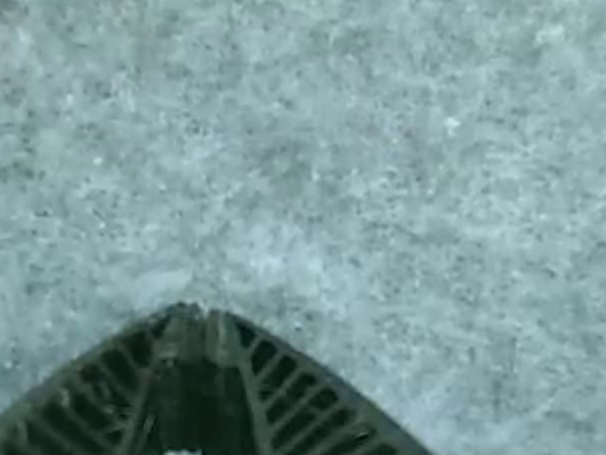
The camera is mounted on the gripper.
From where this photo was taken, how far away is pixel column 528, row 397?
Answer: 14.9 cm
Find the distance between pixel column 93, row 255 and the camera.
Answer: 14.9 cm
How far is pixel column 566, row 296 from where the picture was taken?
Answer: 15.2 cm
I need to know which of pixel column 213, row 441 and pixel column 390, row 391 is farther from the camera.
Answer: Pixel column 390, row 391
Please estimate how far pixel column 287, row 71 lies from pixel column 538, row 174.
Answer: 4.6 cm
